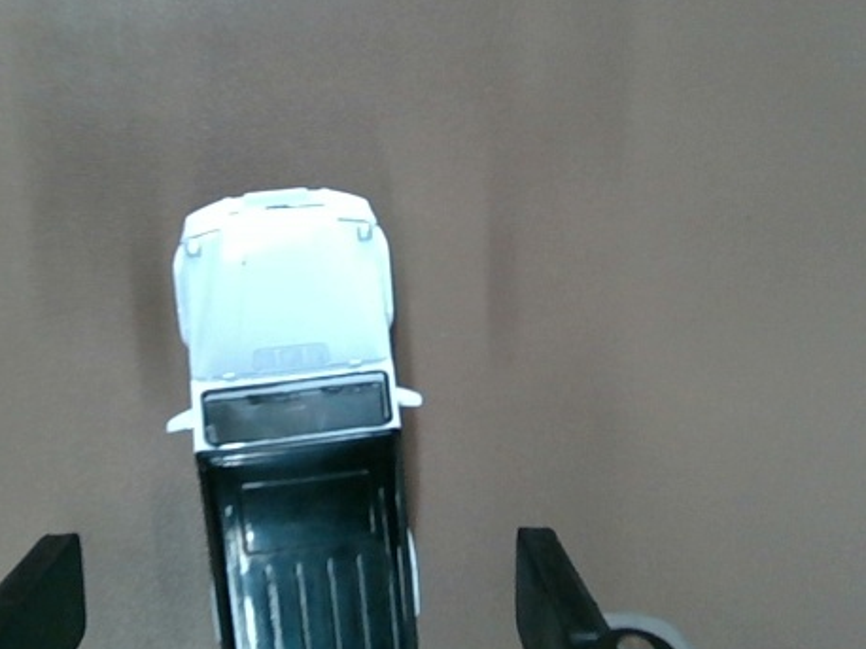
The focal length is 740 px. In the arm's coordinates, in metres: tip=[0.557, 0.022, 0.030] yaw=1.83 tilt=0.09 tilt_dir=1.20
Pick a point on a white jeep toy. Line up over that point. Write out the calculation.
White jeep toy: pixel (288, 373)
Going straight down, the gripper lands at: (304, 546)
Error right in the image ~ -0.002 m
Error up in the image ~ 0.038 m
Image right, in the arm's axes = (cos(yaw), sin(yaw)) = (cos(1.83), sin(1.83)) = (-0.256, 0.967)
Image up, in the arm's axes = (-sin(yaw), cos(yaw)) = (-0.967, -0.256)
Move = error right * image right + error up * image up = -0.002 * (-0.256, 0.967) + 0.038 * (-0.967, -0.256) = (-0.036, -0.012) m
New position = tip + move = (0.557, 0.022) + (-0.036, -0.012) = (0.521, 0.010) m
Length of the move = sqrt((-0.036)**2 + (-0.012)**2) = 0.038 m
Lined up before moving (within 0.02 m)? 0.038 >= 0.02, so no
